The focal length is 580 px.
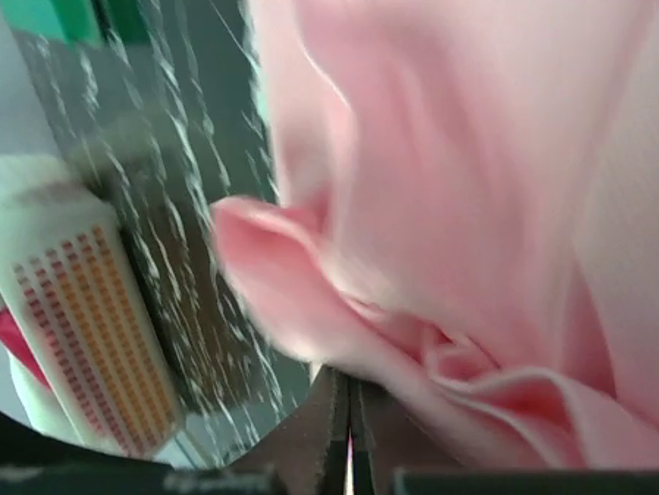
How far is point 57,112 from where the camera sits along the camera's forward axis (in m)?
0.550

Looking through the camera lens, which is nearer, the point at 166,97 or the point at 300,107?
the point at 300,107

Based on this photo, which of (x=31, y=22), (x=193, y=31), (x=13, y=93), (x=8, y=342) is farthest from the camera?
(x=13, y=93)

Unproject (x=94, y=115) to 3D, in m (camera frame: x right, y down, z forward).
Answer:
(-0.170, -0.095, 0.432)

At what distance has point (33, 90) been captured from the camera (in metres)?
0.622

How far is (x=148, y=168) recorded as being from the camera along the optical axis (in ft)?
1.213

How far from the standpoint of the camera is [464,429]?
0.372 feet

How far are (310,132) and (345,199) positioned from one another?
3.2 centimetres

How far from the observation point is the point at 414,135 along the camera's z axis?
13.0 centimetres

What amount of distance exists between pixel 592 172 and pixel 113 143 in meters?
0.381

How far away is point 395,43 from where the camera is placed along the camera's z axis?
0.132 m

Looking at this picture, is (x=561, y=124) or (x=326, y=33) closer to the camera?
(x=561, y=124)

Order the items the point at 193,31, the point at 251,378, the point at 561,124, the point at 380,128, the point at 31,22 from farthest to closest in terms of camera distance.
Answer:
the point at 31,22 → the point at 251,378 → the point at 193,31 → the point at 380,128 → the point at 561,124

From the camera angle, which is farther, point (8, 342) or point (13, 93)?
point (13, 93)

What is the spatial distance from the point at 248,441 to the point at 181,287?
0.133 meters

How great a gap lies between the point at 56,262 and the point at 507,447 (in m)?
0.446

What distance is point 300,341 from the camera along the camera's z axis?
13.5 cm

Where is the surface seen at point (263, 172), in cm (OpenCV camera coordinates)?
(-2.6, -2.9, 23.1)

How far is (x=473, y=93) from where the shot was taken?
0.119 metres

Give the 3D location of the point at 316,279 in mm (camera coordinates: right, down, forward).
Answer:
(-3, 8, 141)

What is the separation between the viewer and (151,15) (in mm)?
266

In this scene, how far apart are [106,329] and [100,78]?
23.7cm
